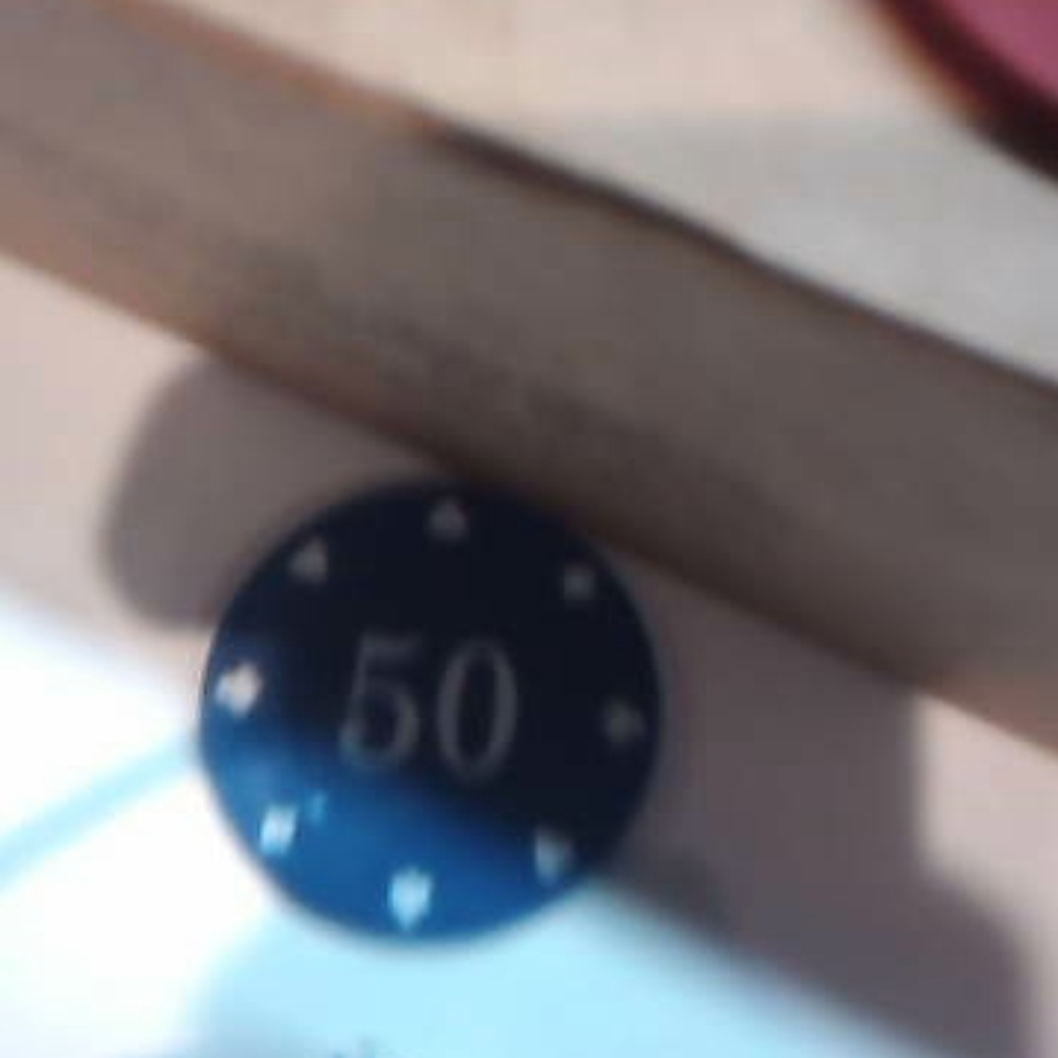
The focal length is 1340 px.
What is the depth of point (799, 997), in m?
0.111
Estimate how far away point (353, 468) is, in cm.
11.9
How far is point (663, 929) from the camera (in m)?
0.113
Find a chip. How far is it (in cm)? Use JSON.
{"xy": [432, 687], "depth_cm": 11.5}
